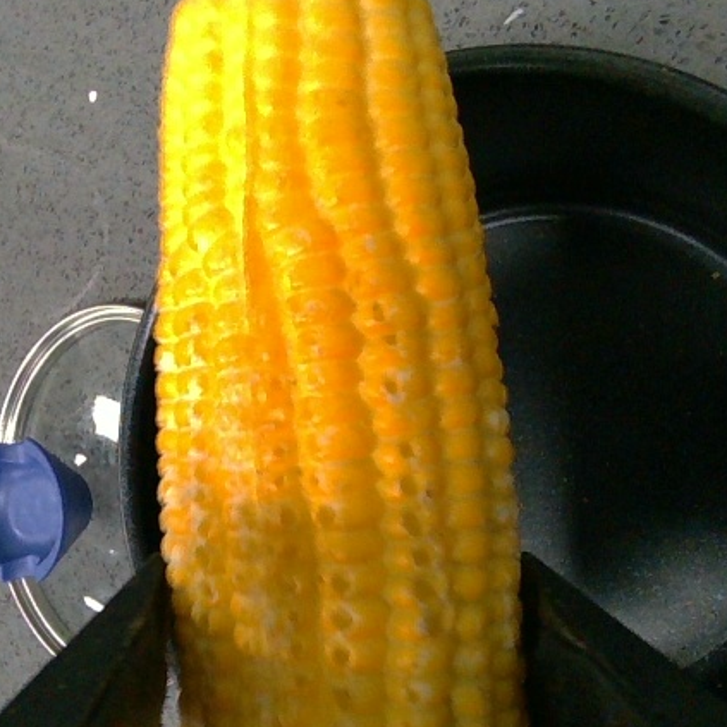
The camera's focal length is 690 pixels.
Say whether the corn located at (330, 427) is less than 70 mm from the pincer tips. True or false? true
